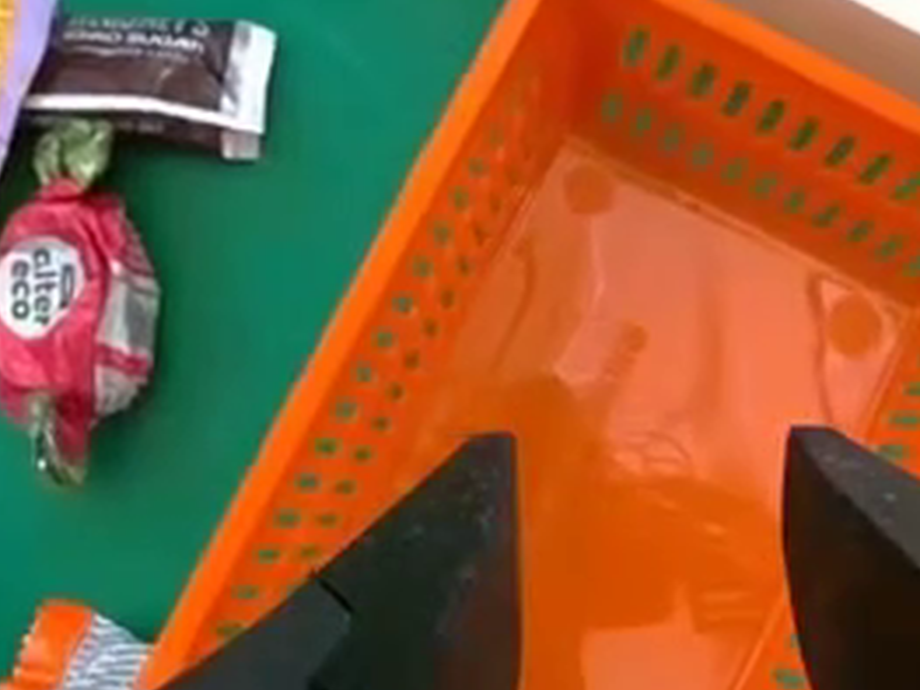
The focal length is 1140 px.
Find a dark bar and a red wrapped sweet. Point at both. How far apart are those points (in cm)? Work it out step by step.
Dark bar: pixel (148, 68), depth ≈ 23.5 cm
Red wrapped sweet: pixel (75, 313), depth ≈ 22.3 cm
Gap in the image plane ≈ 5.2 cm
Depth gap = 23.5 - 22.3 = 1.2 cm
Total distance = sqrt(gap in the image plane^2 + depth gap^2) = sqrt(5.2^2 + 1.2^2) = 5.3 cm
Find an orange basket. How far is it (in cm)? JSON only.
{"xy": [750, 278], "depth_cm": 24.4}
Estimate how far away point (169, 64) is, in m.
0.24
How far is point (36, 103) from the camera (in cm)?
22.9
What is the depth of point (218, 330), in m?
0.24
